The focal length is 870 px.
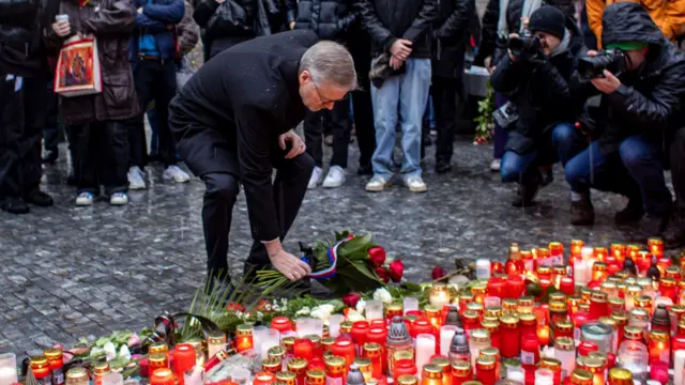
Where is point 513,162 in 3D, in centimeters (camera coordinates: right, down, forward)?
(136, -24, 694)

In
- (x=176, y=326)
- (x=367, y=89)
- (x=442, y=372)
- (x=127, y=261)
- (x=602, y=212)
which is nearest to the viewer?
(x=442, y=372)

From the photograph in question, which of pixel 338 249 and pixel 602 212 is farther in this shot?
pixel 602 212

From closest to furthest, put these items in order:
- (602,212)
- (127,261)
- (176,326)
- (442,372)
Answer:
(442,372)
(176,326)
(127,261)
(602,212)

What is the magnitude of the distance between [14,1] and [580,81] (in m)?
4.34

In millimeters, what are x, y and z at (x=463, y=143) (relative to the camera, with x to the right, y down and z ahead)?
(1490, -597, 10695)

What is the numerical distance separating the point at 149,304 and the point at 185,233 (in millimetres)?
1680

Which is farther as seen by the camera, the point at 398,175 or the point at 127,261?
the point at 398,175

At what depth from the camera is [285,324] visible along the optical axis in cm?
377

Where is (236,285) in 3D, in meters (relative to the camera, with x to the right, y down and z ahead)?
(-0.61, 0.53, 5.04)

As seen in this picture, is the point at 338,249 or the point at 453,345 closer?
the point at 453,345

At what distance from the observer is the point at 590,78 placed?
5691 millimetres

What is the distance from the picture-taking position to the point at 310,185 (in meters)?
7.95

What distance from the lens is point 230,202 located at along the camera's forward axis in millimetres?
4672

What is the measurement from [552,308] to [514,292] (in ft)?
1.23

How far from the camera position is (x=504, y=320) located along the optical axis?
3650 millimetres

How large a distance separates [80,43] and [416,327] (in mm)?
4481

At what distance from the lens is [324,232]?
20.8ft

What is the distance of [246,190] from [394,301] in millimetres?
929

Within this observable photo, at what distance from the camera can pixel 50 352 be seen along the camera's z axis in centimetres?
341

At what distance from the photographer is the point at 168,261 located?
5.62 meters

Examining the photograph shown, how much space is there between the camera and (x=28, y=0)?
670 centimetres

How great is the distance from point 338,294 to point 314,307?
582 mm
